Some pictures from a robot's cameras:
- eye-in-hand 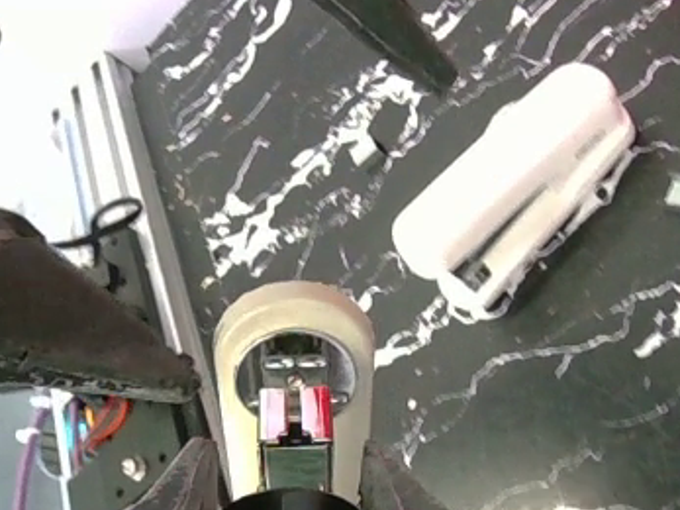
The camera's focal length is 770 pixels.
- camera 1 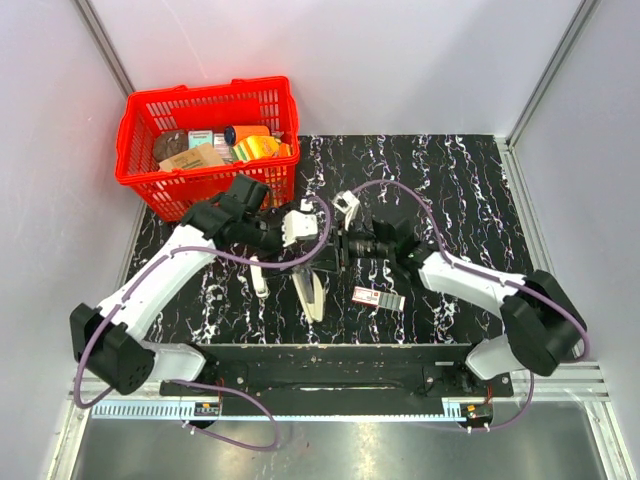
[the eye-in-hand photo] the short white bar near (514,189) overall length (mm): 99
